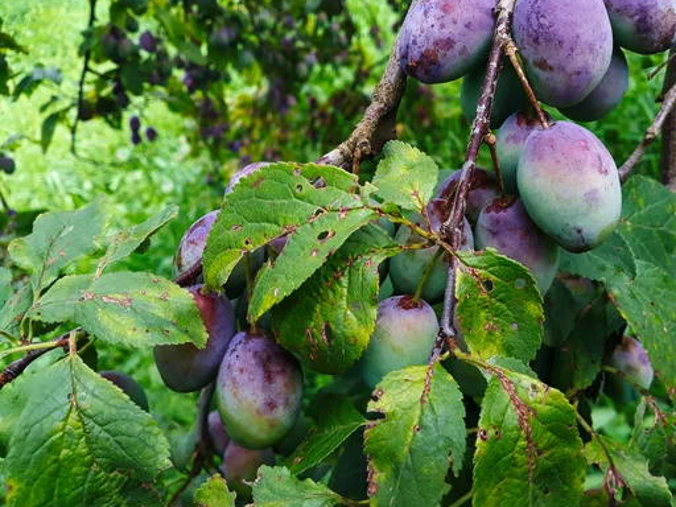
Question: Does the gap between the lens and point x=83, y=312 exceed 90 cm? True or false?
Answer: false

Question: please estimate depth for the plum @ x=563, y=38
A rough figure will do.
Answer: ~38 cm

Question: What's the 3D distance the green unripe plum @ x=571, y=186 to the plum @ x=563, y=38? A rough figure will do.
Answer: ~5 cm

Question: In this picture, how far from the camera is the leaf @ x=280, y=217? A rough figure will do.
Answer: ~36 cm

Question: depth of the leaf with spots @ x=124, y=309
A rough figure will do.
Answer: ~36 cm

Question: What's the range from the camera to the green unripe plum @ x=571, y=186? A rough figure will do.
Answer: ~37 cm

Question: Using depth, how far is the leaf with spots @ x=124, y=309 from the leaf @ x=280, y=217? A rough figure will do.
Answer: ~6 cm

Question: What distance separates point x=338, y=267 from point x=83, y=312? A rough figure will do.
Answer: ~8 cm

